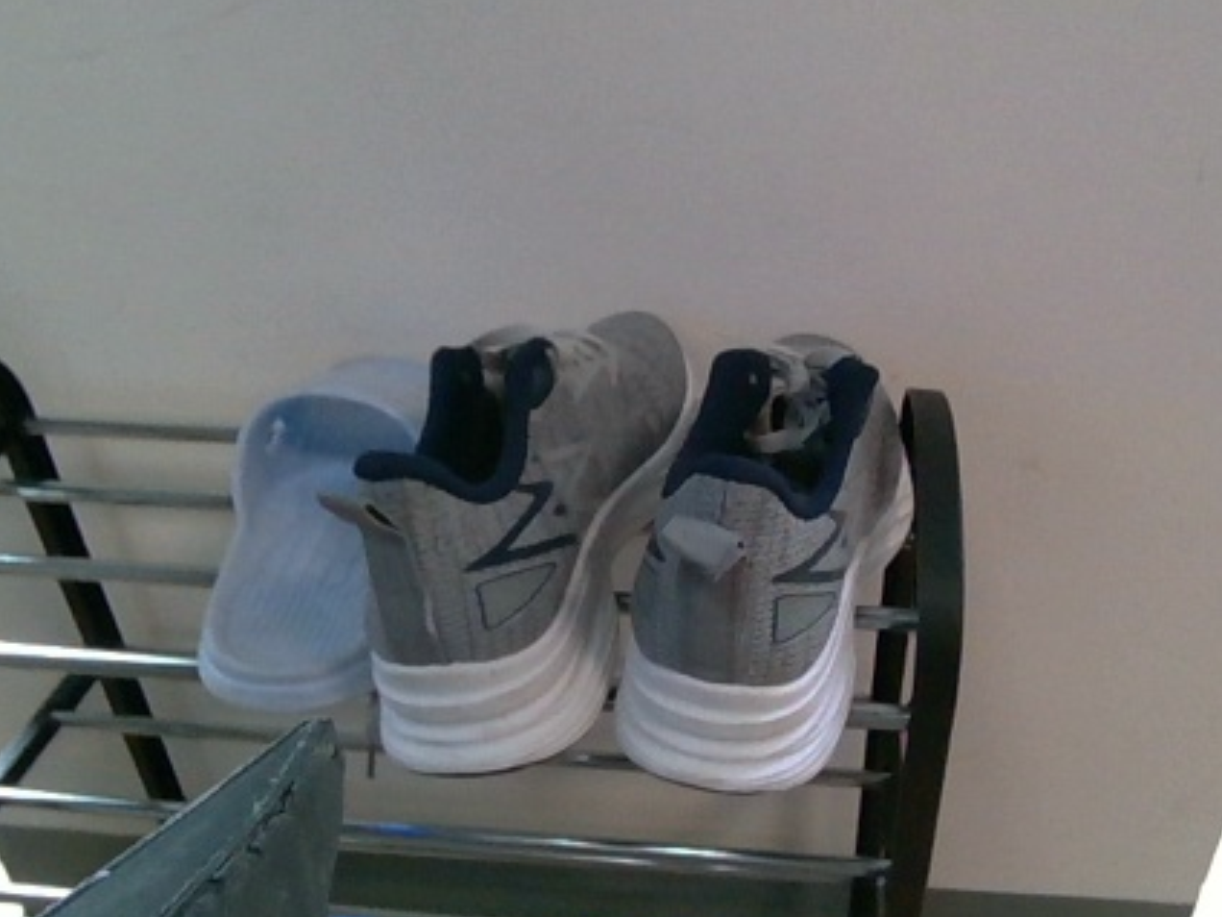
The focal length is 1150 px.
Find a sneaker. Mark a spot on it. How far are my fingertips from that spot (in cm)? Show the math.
Where the fingertips would meet: at (817, 761), depth ~ 10.0 cm
Sneaker: at (788, 497), depth ~ 34.2 cm
Ahead = object depth - fingertip depth = 34.2 - 10.0 = 24.2 cm
Right of the fingertips ~ 1.0 cm
Down from the fingertips ~ -2.4 cm
Total distance = sqrt(ahead**2 + right**2 + down**2) = sqrt(24.2**2 + 1.0**2 + (-2.4)**2) = 24.3 cm
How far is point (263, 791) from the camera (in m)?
0.087
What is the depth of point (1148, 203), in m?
0.528
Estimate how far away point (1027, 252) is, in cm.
54.4
